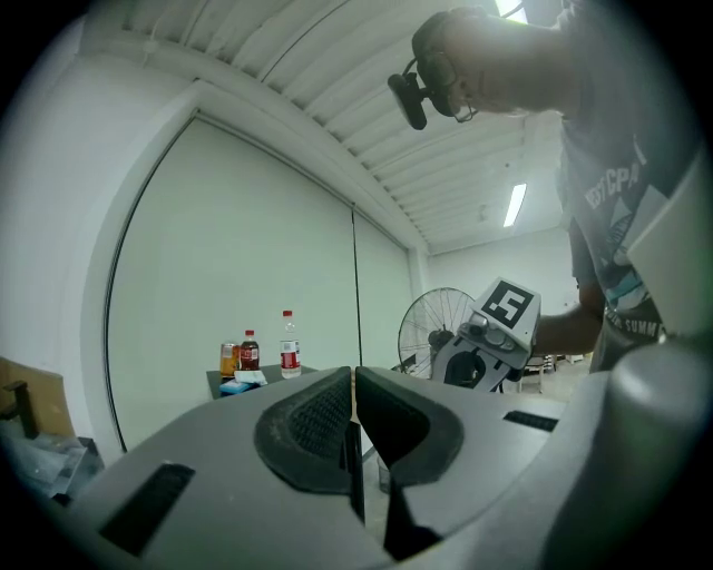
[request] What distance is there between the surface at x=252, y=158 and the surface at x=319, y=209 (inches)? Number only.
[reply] 26.5
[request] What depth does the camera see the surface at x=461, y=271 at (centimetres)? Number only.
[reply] 289.3
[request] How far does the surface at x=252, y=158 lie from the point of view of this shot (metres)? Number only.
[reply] 0.937
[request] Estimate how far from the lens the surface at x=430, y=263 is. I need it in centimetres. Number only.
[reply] 327.4
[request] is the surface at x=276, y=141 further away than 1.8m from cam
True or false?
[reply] False
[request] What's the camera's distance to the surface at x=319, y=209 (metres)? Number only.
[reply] 1.386
